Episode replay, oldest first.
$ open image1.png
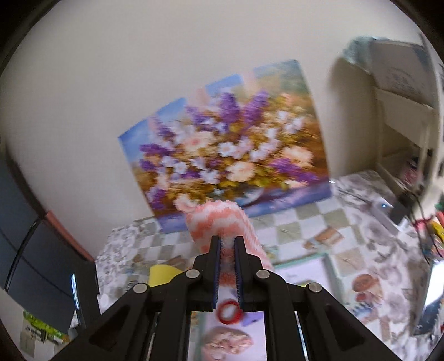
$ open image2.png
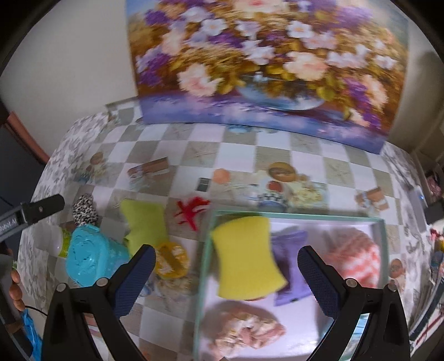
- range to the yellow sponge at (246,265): 17 cm.
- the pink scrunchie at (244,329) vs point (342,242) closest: The pink scrunchie at (244,329).
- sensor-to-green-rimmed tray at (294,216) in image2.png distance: 22 cm.
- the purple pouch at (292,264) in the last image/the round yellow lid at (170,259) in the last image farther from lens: The round yellow lid.
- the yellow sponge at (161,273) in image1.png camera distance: 23 cm.
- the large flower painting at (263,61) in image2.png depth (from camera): 22 cm.
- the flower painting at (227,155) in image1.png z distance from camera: 45 cm.
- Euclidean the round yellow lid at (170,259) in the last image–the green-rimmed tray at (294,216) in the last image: 18 cm.
